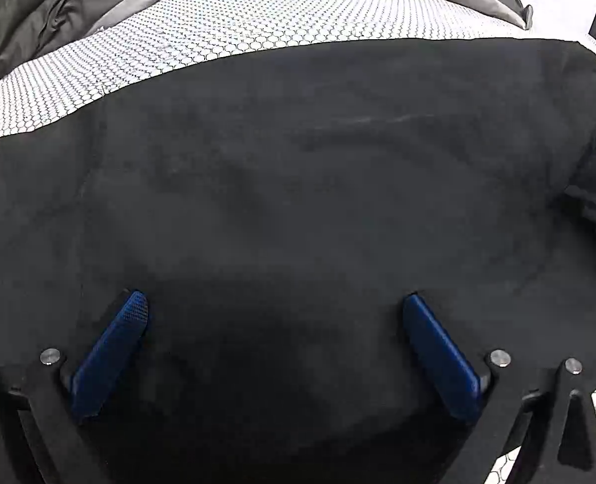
Which is farther from the spot the photo was taken from, the surface at <453, 378> or the surface at <382, 281>?
The surface at <382, 281>.
what depth is the surface at <484, 366> at
In mm, please. Roughly is fine.
71 mm.
Order the surface at <71, 357> and the surface at <402, 269> by distance to the camera: which is closest?
The surface at <71, 357>.
what is distance between the surface at <106, 381> and the surface at <453, 378>
In mm, please. Roughly is fine.
108 mm.
what depth is the surface at <105, 43> at
In mm, please. Roughly is fine.
275 mm.
